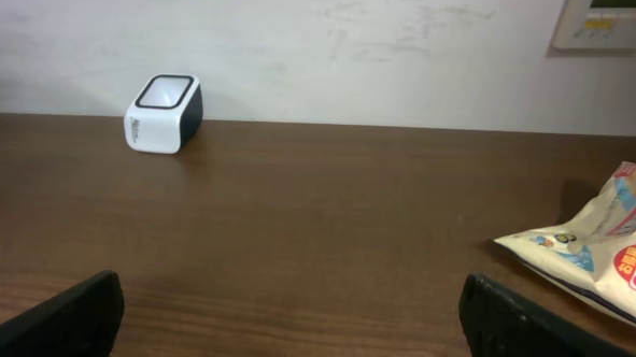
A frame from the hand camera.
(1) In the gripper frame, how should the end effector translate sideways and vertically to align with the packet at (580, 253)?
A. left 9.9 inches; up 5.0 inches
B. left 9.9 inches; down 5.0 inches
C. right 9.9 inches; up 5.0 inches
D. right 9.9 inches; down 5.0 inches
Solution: D
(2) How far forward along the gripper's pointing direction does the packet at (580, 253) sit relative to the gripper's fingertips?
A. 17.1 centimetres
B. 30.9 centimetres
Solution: A
